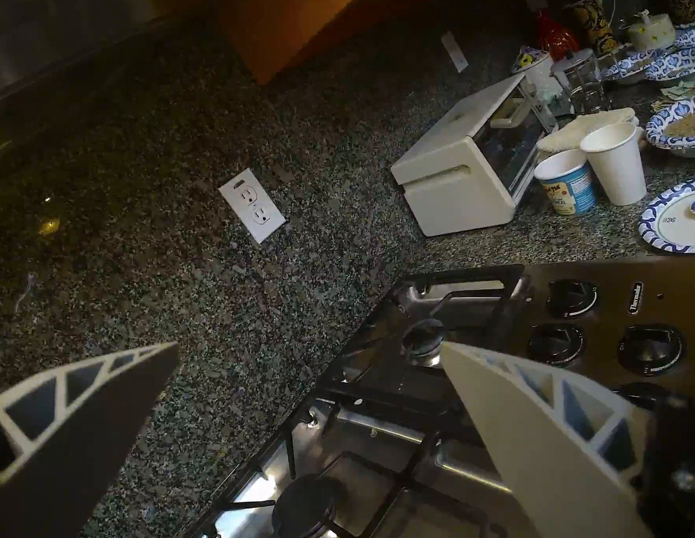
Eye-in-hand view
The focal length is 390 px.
**Question:** Let me know the depth of the spot at (254,205).
A) 7.5 cm
B) 62.7 cm
C) 15.3 cm
D) 30.9 cm
**Answer:** B)

**Question:** Under 30 cm from the camera, the toaster oven seen at (472,163)?
A) Yes
B) No
**Answer:** B)

**Question:** Where along the depth axis is the spot at (425,284), counting from the camera?
A) 463.0 cm
B) 129.8 cm
C) 68.7 cm
D) 245.2 cm
**Answer:** C)

**Question:** Estimate the camera's range to the spot at (619,246).
A) 51.4 cm
B) 103.6 cm
**Answer:** A)

